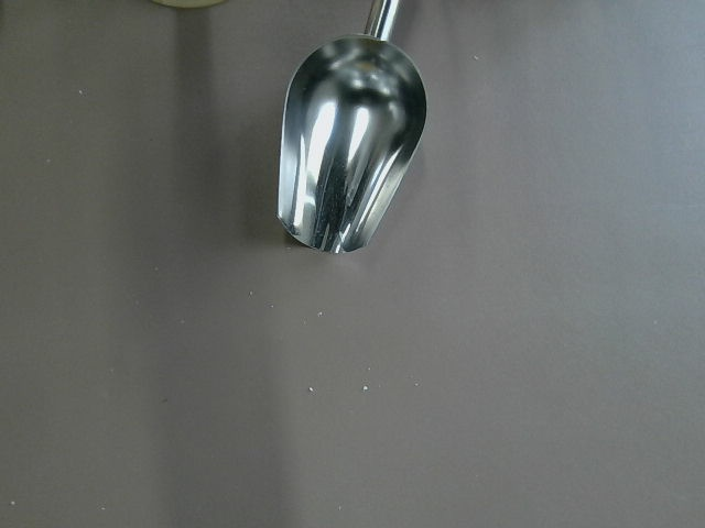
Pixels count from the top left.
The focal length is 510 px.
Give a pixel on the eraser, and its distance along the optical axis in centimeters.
No eraser in this image.
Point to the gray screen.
Gray screen not found.
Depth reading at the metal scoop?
About 36.0 cm.
